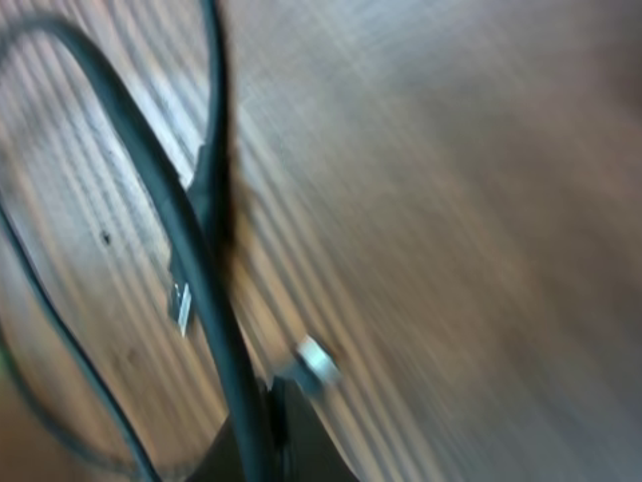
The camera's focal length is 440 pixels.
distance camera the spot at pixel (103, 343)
approx. 149 mm
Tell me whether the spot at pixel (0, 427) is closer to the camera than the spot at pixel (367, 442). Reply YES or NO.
NO
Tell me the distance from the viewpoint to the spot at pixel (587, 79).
approx. 88 mm
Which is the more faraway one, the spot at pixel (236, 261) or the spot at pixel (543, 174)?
the spot at pixel (236, 261)
